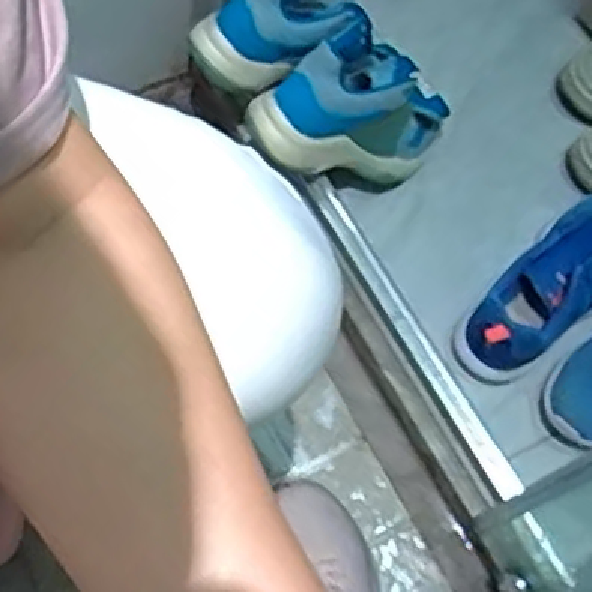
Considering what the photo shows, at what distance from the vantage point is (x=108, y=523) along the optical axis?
317 mm

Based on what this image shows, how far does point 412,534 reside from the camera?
0.90 m

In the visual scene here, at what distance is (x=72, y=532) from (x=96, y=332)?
0.247 ft

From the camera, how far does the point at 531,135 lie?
3.693ft

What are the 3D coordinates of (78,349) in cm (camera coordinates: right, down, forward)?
(-7.9, 1.9, 31.4)

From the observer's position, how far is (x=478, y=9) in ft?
3.84

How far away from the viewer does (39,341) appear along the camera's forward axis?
1.024 ft

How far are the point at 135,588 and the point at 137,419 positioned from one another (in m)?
0.06

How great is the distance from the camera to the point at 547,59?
44.98 inches

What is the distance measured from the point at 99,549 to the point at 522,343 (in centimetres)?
65.3

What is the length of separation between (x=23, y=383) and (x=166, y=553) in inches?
3.17

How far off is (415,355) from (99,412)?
0.63 m

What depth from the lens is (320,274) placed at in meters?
0.43

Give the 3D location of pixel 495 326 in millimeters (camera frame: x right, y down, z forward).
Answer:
(187, 29, 883)

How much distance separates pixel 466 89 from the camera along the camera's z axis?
45.48 inches

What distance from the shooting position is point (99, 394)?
31.6 cm

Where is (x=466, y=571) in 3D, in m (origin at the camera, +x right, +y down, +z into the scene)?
(0.166, 0.276, 0.920)

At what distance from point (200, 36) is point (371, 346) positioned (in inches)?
14.56
